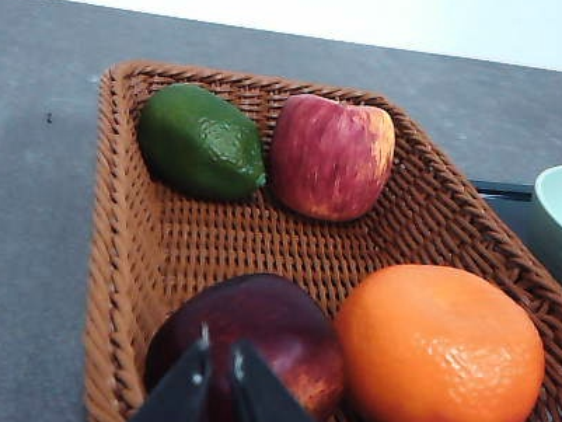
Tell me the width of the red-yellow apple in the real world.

6.9 cm

